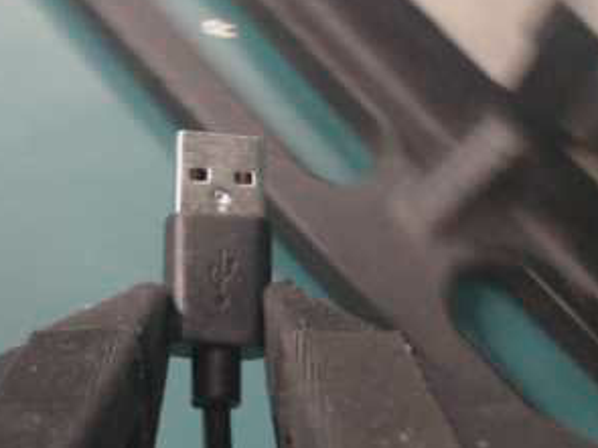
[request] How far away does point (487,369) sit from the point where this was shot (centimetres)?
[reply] It's 21.4 centimetres away.
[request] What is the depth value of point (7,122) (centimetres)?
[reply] The depth is 20.3 centimetres.
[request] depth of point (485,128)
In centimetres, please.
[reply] Close to 21.9 centimetres.
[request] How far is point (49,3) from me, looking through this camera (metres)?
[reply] That's 0.211 metres.
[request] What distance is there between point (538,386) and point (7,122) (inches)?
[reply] 3.8 inches or so.
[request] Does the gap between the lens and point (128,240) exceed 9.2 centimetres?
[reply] Yep
